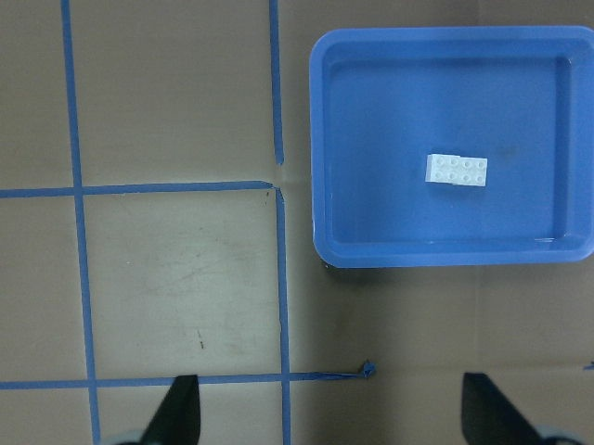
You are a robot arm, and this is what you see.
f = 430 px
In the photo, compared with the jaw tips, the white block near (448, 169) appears higher.
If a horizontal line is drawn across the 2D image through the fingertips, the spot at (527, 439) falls below it.
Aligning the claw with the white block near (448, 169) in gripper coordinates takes 15.6 cm right and 8.2 cm up.
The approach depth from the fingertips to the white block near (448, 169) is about 34.6 cm.
